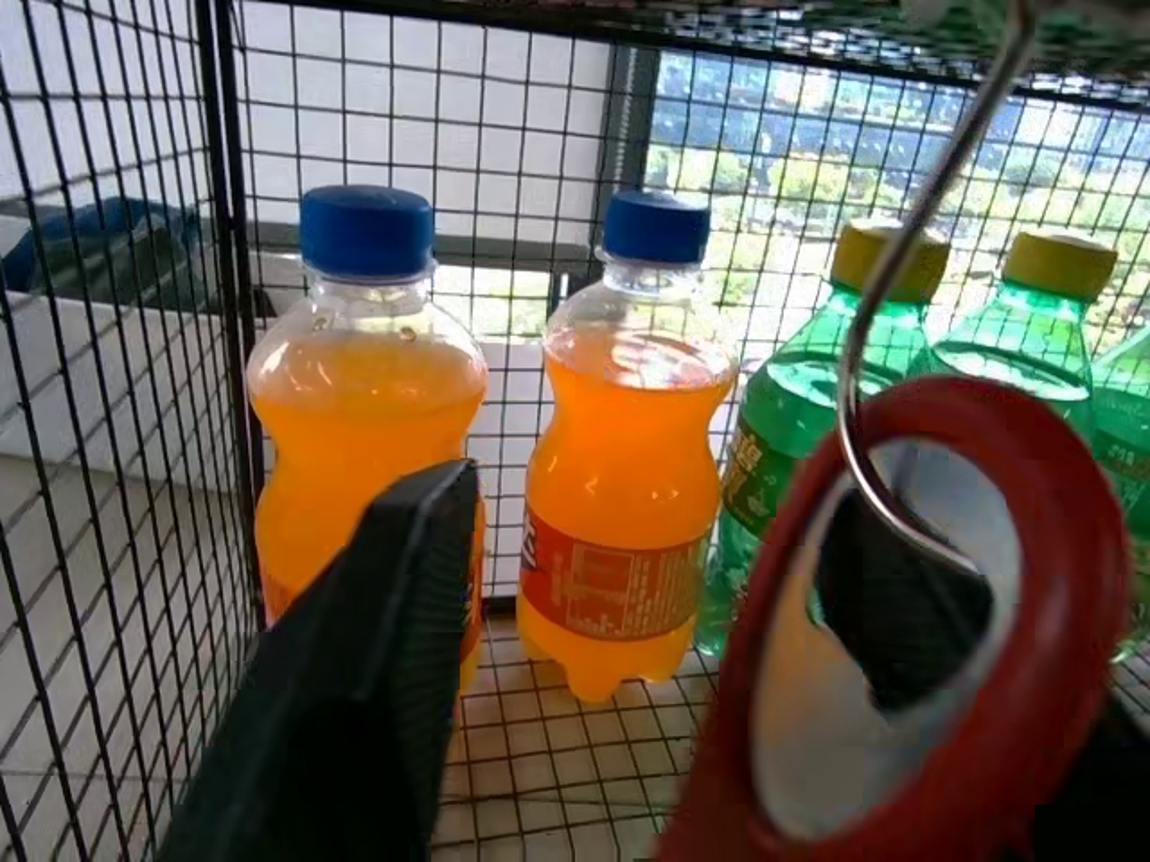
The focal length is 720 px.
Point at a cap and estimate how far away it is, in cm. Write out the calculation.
Location: (372, 232)
Opposite edges: (300, 231), (433, 231)
Size in pixels = 433 - 300 = 133 px
Physical size ≈ 2.9 cm
Depth = focal length × physical size / size in pixels = 720 × 2.9 / 133 = 15.7 cm
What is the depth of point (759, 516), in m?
0.218
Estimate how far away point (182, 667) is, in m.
0.232
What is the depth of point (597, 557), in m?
0.213
